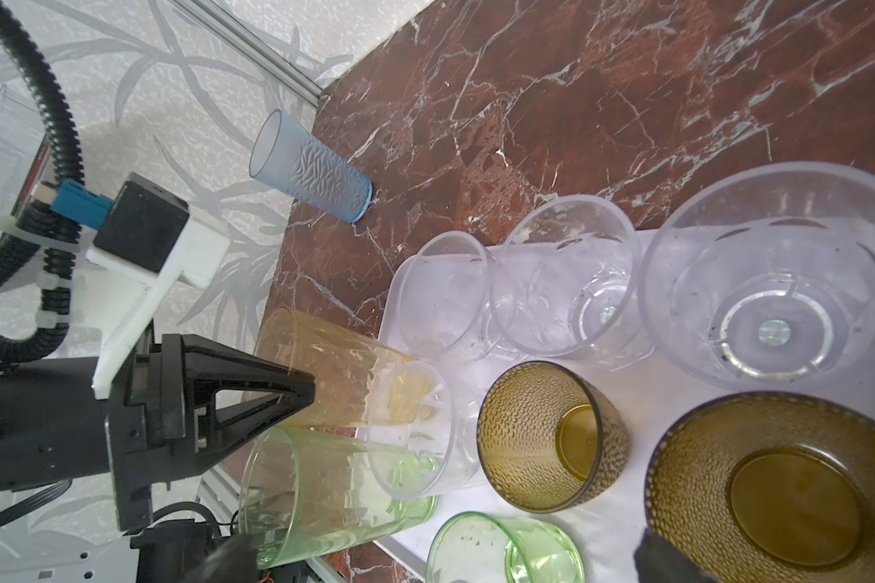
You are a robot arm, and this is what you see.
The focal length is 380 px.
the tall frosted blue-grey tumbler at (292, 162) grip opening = 2.8 inches
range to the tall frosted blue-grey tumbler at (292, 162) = 18.0 inches
